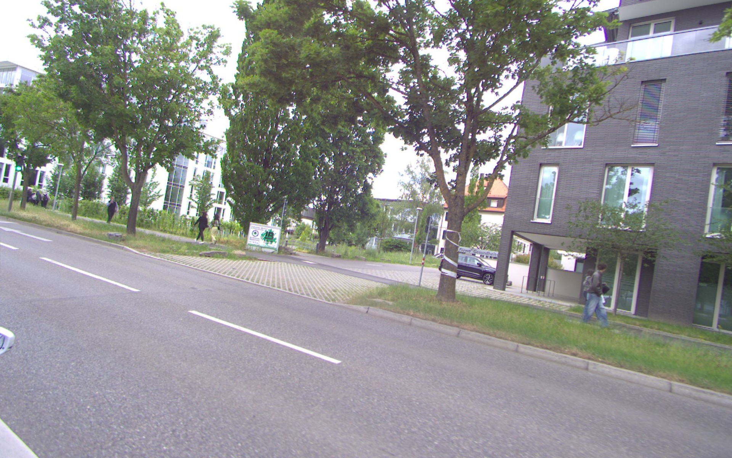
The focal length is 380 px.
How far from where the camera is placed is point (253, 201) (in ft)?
73.4

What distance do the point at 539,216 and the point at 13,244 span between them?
788 inches

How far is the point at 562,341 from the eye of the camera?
6773 millimetres

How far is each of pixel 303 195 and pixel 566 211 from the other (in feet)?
47.2

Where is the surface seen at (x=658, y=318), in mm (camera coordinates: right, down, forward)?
(11466, 3005, 14803)

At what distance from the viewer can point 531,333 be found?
7114 mm

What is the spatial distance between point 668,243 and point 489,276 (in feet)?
31.1

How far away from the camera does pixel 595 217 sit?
46.1 feet

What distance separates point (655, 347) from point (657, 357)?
796 mm

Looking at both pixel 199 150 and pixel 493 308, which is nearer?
pixel 493 308

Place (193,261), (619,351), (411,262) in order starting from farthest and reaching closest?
(411,262) → (193,261) → (619,351)

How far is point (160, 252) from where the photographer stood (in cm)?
1383

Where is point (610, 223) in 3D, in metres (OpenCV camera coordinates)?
(8.88, -0.57, 13.75)

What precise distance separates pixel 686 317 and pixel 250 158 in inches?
853

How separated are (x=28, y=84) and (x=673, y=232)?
3397 cm

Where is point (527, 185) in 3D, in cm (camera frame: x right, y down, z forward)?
(775, -250, 1828)

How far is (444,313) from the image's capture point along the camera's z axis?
7976mm

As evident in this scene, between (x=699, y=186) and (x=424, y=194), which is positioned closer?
(x=699, y=186)

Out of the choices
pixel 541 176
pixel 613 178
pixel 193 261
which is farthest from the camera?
pixel 541 176

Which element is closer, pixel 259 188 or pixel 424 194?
pixel 259 188

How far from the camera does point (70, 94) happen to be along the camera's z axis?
15.7 meters

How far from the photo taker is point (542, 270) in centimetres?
2588

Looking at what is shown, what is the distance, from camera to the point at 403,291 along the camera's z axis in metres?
10.6
